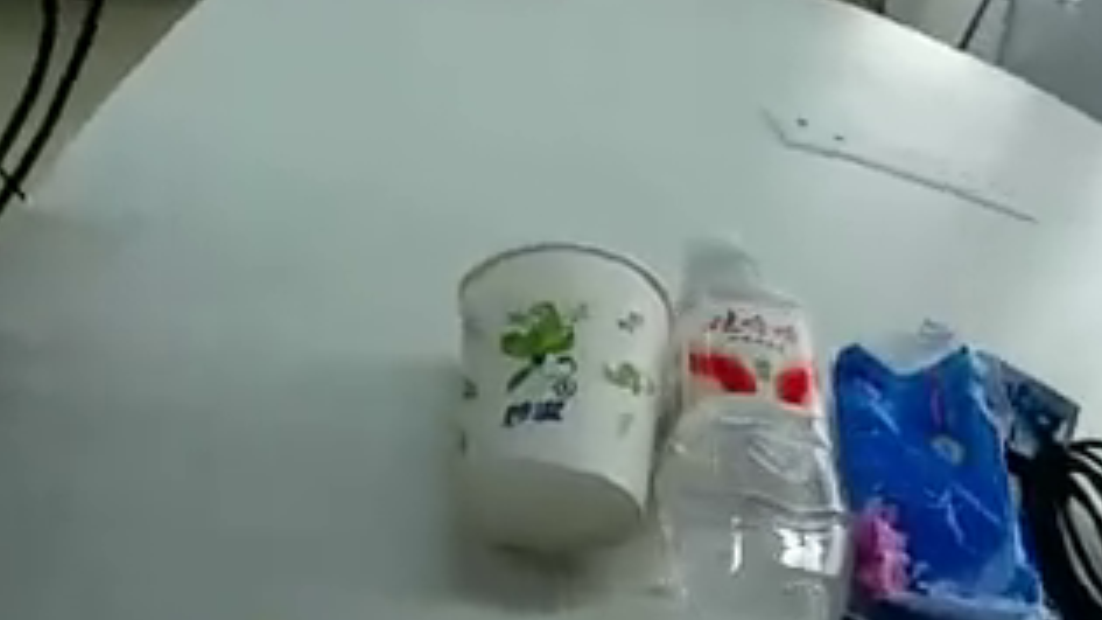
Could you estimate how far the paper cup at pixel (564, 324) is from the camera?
214 mm.
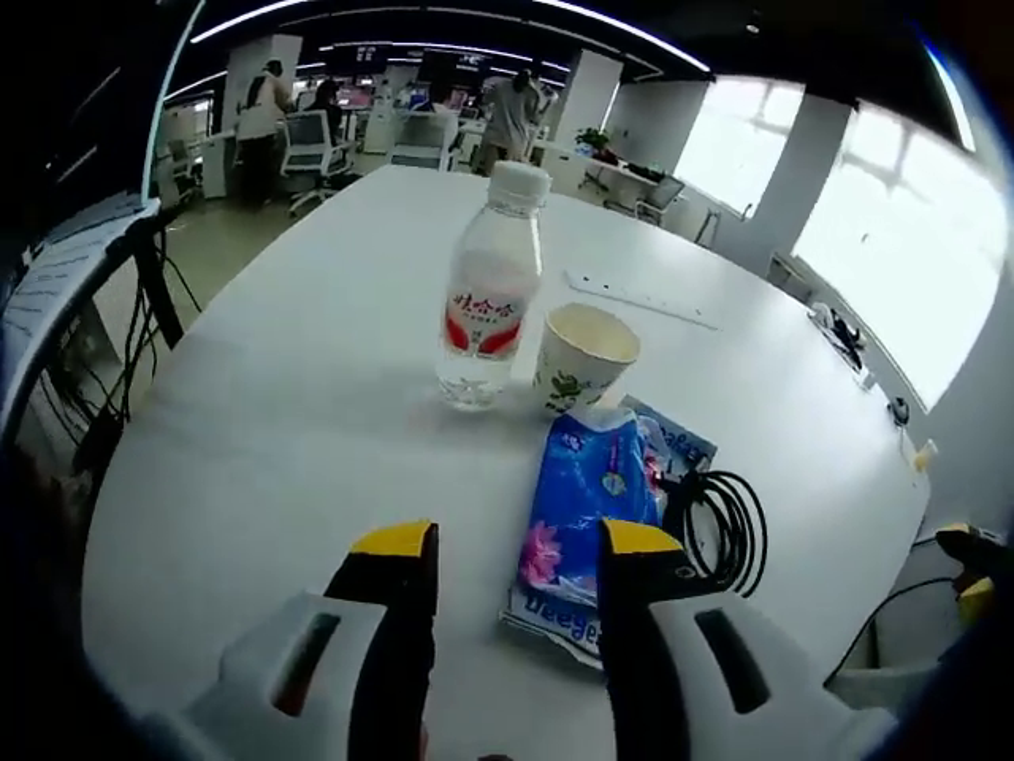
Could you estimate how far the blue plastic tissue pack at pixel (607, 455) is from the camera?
217 mm.
